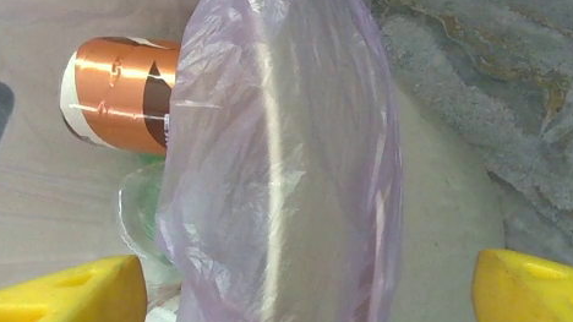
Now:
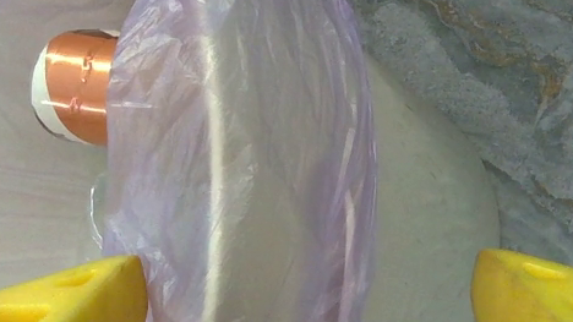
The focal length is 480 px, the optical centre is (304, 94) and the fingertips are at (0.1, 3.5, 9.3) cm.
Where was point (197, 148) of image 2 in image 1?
[250, 147]
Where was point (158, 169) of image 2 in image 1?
[211, 167]
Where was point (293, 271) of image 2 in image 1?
[338, 263]
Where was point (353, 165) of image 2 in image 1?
[383, 168]
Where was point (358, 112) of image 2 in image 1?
[387, 118]
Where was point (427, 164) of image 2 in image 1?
[442, 171]
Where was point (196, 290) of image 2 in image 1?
[257, 280]
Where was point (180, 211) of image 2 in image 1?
[228, 208]
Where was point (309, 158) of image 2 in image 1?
[349, 158]
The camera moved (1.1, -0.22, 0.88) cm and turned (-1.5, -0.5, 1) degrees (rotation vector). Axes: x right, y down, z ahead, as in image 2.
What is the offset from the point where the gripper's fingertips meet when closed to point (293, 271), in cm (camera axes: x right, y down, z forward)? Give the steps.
In image 1: (338, 263)
Lens distortion: small
Corrected for the turn = (338, 263) rotated by (1.5, 0.5, -1) degrees = (345, 248)
Shift in x = 345 - 293 = 52 px
Pixels from centre = 345 - 304 = 41 px
Depth = (focal length × move right - pixels from centre × move ahead) / shift = (480 × 1.1 - 41 × 0.88) / 52 = (528 - 36.08) / 52 = 491.92 / 52 = 9.5 cm
Right of the camera = (x - centre x) × depth / focal length = (293 - 304) × 9.5 / 480 = -0.2 cm
Down from the camera = (y - centre y) × depth / focal length = (271 - 94) × 9.5 / 480 = 3.5 cm
Offset = (right, down, depth) - fingertips = (-0.2, 3.5, 9.5) - (0.1, 3.5, 9.3) = (-0.3, 0.0, 0.2) cm
Would the fingertips close on that exact spot? yes
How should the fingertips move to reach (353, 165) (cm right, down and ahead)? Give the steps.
In image 1: (383, 168)
Lens distortion: small
Corrected for the turn = (383, 168) rotated by (1.5, 0.5, -1) degrees = (388, 154)
Shift in x = 388 - 353 = 35 px
Pixels from centre = 388 - 304 = 84 px
Depth = (focal length × move right - pixels from centre × move ahead) / shift = (480 × 1.1 - 84 × 0.88) / 35 = (528 - 73.92) / 35 = 454.08 / 35 = 13.0 cm
Right of the camera = (x - centre x) × depth / focal length = (353 - 304) × 13.0 / 480 = 1.3 cm
Down from the camera = (y - centre y) × depth / focal length = (165 - 94) × 13.0 / 480 = 1.9 cm
Offset = (right, down, depth) - fingertips = (1.3, 1.9, 13.0) - (0.1, 3.5, 9.3) = (1.2, -1.6, 3.7) cm
Would the fingertips close on that exact spot? no
